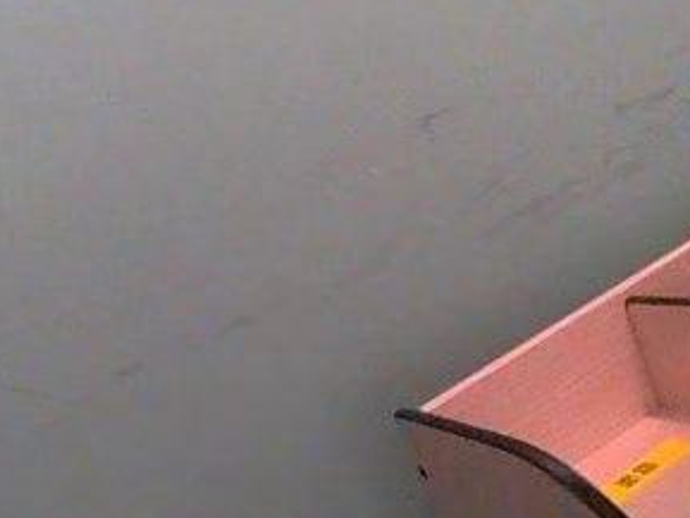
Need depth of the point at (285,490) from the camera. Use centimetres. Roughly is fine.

I'd say 41 cm.

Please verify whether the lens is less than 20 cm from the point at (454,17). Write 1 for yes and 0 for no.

0

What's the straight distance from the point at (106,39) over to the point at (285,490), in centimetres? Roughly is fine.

roughly 20 cm

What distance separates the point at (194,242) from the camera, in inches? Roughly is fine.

Looks like 15 in.

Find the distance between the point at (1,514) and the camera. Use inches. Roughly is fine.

About 14 in.

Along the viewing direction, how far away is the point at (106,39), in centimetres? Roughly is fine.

Its depth is about 34 cm.

